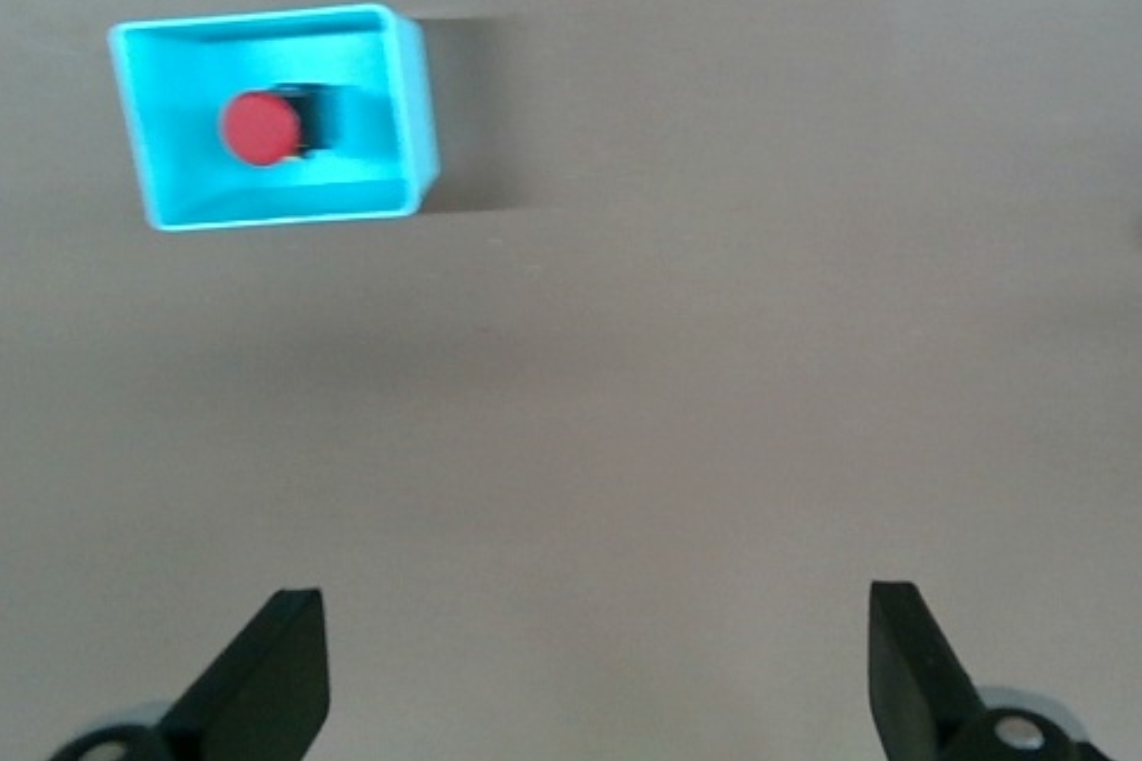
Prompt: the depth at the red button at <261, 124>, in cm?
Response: 46.3 cm

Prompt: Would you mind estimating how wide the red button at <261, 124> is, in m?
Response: 0.039 m

